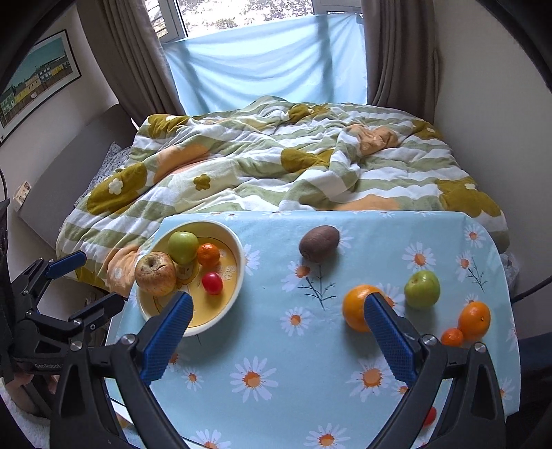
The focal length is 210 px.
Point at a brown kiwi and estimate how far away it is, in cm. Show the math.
Pixel: (318, 244)
Endpoints: (304, 258), (334, 227)
Size in the image = √((334 - 304)² + (258 - 227)²) = 43 px
Actual size ≈ 6.5 cm
Depth = focal length × actual size / size in the image = 210 × 6.5 / 43 = 31.7 cm
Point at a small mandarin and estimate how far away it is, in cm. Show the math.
Pixel: (208, 255)
Endpoints: (208, 242), (208, 268)
Size in the image = 268 - 242 = 26 px
Actual size ≈ 4.0 cm
Depth = focal length × actual size / size in the image = 210 × 4.0 / 26 = 32.3 cm
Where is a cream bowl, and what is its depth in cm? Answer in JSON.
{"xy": [238, 272], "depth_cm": 30.1}
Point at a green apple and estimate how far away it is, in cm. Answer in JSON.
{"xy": [182, 247], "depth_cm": 31.4}
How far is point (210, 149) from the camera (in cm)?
84.4
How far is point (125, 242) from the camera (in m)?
0.67
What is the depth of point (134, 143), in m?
0.86
